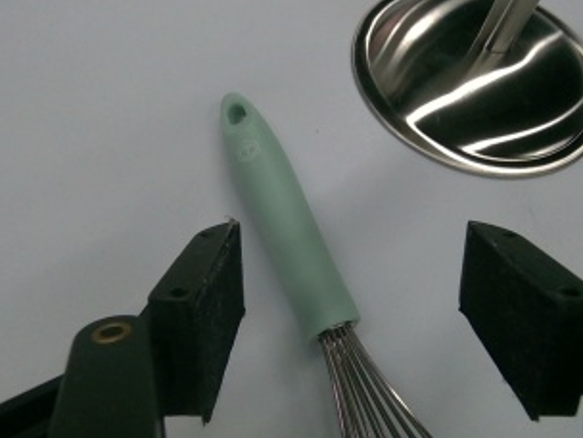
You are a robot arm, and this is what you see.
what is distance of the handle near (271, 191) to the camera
17.1 cm
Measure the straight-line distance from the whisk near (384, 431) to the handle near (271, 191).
10.0 cm
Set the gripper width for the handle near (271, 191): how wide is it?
2.2 cm
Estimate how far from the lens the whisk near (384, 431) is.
14.9 cm
